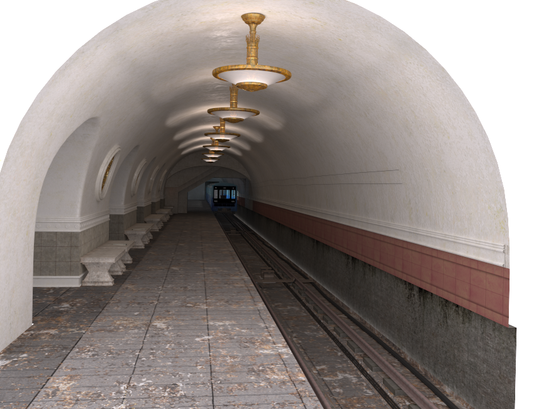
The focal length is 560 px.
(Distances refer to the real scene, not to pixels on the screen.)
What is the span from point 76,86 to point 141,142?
8.08 meters

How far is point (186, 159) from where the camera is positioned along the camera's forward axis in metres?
34.3

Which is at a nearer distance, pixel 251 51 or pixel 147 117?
pixel 251 51

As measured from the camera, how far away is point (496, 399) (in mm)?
6801

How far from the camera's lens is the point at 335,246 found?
14308 millimetres

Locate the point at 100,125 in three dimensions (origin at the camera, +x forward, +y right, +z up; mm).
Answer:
(9091, -2812, 1286)

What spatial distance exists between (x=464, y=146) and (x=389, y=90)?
1.50 metres

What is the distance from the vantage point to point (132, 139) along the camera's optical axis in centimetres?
1282

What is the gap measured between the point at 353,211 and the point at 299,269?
7204 mm

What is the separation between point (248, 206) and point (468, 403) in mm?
31437

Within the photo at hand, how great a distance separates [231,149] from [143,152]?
13.8 m

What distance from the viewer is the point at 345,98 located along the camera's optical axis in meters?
9.58

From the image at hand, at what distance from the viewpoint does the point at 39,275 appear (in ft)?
32.3

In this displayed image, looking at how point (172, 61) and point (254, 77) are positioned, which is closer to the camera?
point (254, 77)

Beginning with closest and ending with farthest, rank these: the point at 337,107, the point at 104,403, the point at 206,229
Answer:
1. the point at 104,403
2. the point at 337,107
3. the point at 206,229

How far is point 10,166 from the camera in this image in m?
5.82

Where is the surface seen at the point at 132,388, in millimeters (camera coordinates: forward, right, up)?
(5057, -1263, -1655)

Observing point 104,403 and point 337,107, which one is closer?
point 104,403

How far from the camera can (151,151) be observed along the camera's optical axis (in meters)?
18.1

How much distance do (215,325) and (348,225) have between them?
245 inches

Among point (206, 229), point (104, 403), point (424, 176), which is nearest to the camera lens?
point (104, 403)

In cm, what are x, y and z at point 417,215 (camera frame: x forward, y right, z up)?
(895, 232, -17)

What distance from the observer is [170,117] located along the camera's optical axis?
1444cm
